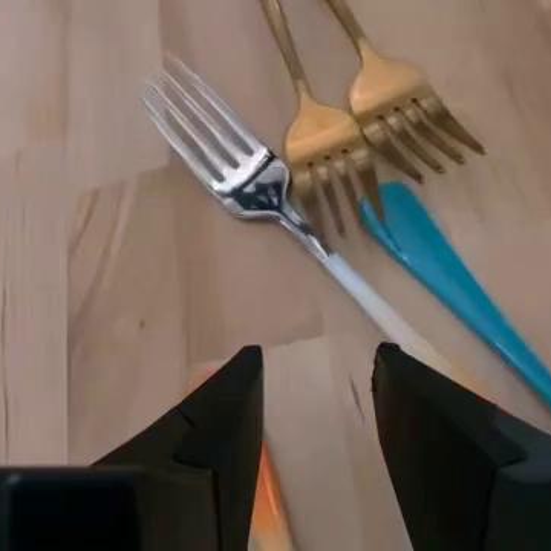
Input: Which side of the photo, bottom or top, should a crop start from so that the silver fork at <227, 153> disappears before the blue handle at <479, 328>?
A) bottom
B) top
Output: B
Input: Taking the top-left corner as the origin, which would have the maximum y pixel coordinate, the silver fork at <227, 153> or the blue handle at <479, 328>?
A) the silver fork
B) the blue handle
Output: B
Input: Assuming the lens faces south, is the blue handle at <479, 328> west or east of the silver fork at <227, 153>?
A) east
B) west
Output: B
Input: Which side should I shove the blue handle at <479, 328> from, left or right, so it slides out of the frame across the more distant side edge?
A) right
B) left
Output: A
